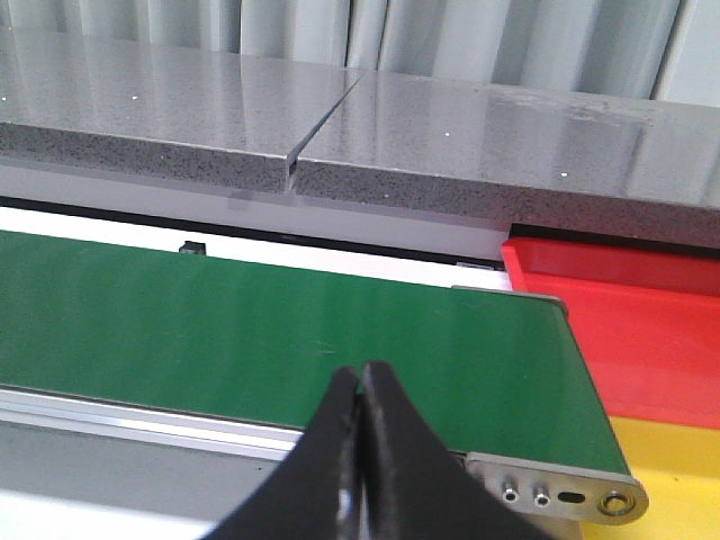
(1) red tray visible?
Solution: Yes.
(2) Find the yellow tray. Give the pixel, then the depth in cm. If something is missing from the image, reply "NOT_FOUND".
Solution: [676, 484], 33.2 centimeters
